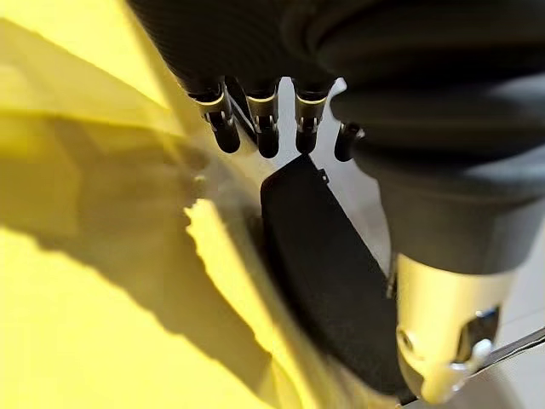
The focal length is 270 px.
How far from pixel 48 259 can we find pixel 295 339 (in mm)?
117

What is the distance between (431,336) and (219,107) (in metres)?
0.122

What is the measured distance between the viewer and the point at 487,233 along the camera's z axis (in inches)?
2.10

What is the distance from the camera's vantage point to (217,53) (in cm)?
7.2

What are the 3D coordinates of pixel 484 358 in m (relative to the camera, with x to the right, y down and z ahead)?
(0.052, 0.035, 0.068)

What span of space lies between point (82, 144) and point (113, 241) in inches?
1.87

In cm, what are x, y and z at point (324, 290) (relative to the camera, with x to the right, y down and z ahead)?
(2.7, 4.2, 15.7)

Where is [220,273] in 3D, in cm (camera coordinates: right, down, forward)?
(-3.0, 2.7, 13.6)

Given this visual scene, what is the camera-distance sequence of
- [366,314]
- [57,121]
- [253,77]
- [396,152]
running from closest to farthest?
[396,152] → [253,77] → [57,121] → [366,314]

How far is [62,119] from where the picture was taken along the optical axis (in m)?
0.114

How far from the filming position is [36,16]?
122 millimetres

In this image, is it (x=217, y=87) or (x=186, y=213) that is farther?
(x=186, y=213)

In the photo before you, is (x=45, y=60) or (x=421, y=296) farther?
(x=45, y=60)

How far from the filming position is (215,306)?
0.404 feet

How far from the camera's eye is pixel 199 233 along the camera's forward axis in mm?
140

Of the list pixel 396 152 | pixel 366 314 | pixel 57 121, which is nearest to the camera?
pixel 396 152

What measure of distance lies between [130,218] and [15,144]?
0.045m

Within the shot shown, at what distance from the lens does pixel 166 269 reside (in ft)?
0.377

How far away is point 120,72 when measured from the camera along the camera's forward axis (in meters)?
0.151

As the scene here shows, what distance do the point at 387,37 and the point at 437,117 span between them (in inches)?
0.64

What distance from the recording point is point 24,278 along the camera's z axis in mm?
79

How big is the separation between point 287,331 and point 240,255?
0.050 meters
